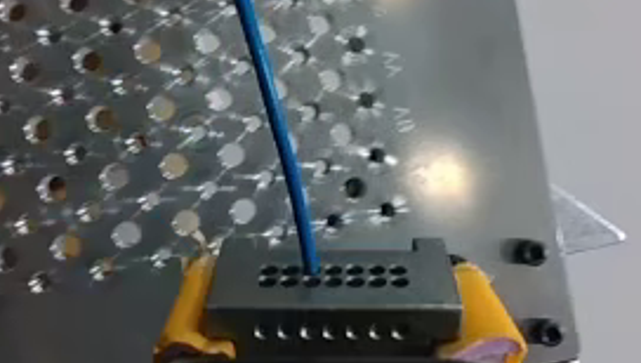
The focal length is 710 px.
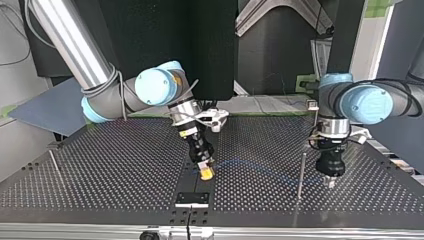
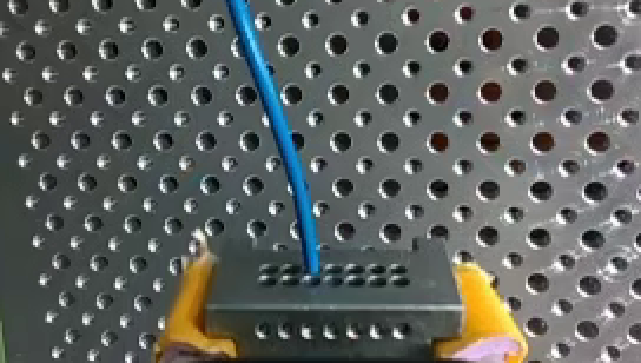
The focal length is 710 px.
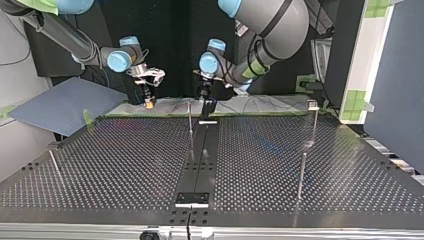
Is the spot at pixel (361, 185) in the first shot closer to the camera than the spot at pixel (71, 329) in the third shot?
yes
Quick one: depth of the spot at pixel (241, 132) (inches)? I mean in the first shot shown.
9.6 inches
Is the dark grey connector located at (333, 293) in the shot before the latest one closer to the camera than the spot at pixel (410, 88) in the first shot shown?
yes
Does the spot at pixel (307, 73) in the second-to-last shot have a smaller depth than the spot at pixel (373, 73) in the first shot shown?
no
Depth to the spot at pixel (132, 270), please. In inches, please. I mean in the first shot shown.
9.5 inches
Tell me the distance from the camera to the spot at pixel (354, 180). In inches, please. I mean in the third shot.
11.8 inches
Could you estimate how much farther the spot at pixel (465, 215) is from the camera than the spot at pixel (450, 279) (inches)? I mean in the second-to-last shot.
7.2 inches
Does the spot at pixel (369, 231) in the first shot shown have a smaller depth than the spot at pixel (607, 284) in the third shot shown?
yes
